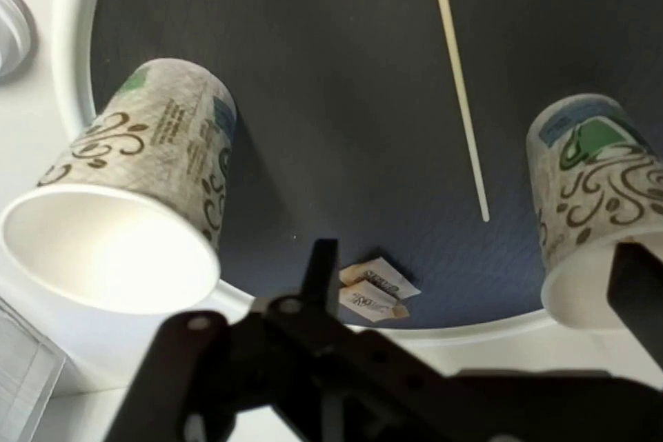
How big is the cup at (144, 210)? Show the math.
Real size ~ 12.5 cm
Edge pixels: (65, 296), (235, 114)
Size in pixels = sqrt((235 - 65)**2 + (296 - 114)**2) = 249 px
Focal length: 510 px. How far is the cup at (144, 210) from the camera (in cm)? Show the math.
Depth = focal length * real size / size in pixels = 510 * 12.5 / 249 = 25.6 cm
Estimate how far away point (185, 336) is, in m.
0.102
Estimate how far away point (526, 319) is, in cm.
47.2
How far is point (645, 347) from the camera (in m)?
0.140
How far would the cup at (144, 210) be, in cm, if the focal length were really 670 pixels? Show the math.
Depth = focal length * real size / size in pixels = 670 * 12.5 / 249 = 33.6 cm
